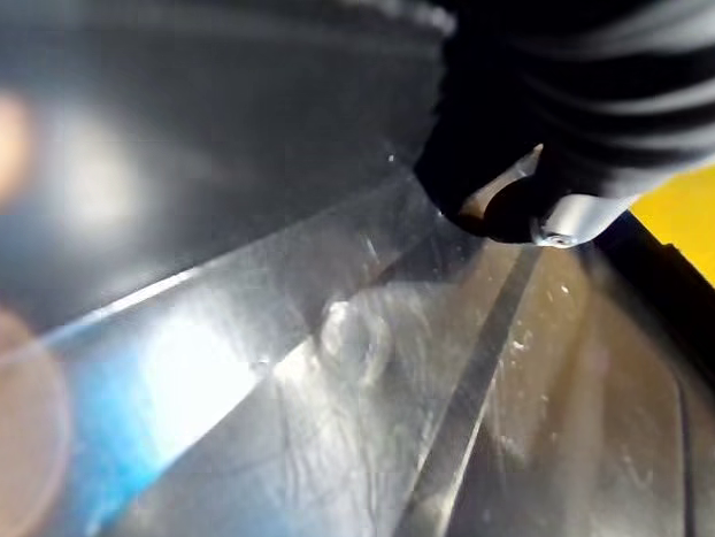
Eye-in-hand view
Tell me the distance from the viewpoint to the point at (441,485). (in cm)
Its depth is about 8.0 cm.
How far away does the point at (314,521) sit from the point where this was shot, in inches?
2.6 in or so.
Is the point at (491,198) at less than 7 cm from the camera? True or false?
false
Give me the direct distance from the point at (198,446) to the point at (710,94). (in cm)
Roughly 10.9 cm in a straight line.
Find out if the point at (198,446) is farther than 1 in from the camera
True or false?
true
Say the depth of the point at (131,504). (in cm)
Approximately 5.6 cm.
